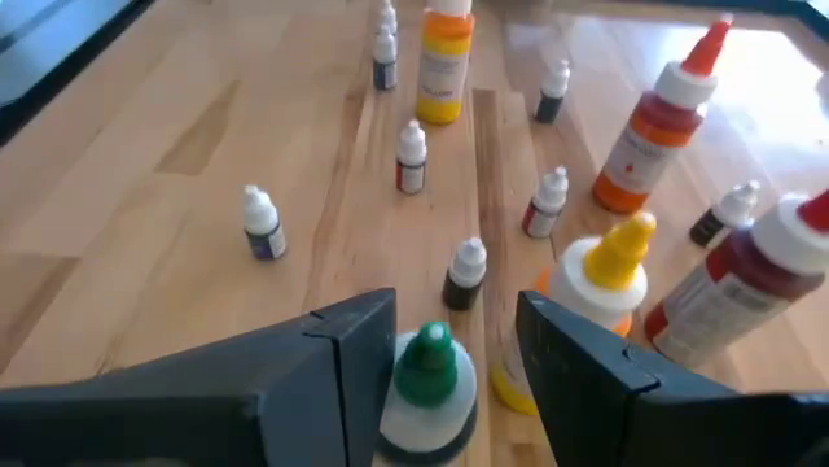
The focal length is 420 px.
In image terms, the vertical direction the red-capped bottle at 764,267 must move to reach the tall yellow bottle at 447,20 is up.
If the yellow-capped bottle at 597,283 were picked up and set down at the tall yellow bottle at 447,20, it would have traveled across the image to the left.
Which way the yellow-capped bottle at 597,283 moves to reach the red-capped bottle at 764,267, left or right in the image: right.
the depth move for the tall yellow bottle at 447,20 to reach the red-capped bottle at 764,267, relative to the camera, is closer
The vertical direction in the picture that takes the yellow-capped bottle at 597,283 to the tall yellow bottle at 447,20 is up.
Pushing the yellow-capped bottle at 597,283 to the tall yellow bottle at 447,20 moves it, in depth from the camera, farther
